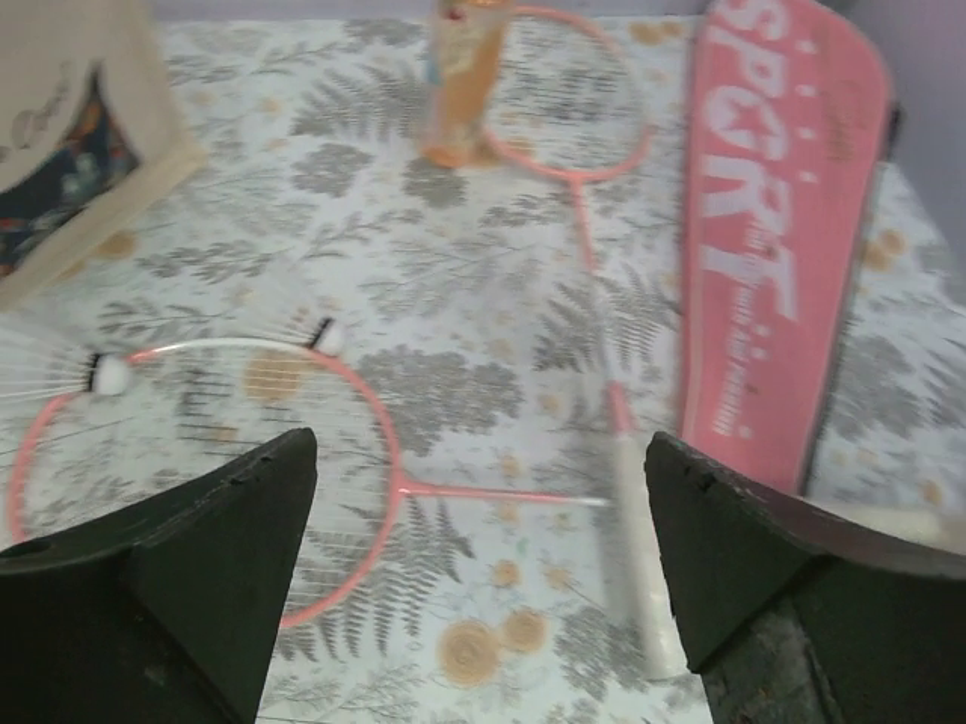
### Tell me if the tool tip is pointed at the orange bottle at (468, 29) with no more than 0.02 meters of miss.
No

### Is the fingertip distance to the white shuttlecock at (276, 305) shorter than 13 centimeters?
No

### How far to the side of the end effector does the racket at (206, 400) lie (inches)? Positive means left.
7.7

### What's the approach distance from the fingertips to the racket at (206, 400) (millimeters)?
168

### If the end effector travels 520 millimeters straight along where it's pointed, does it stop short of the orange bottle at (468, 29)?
No

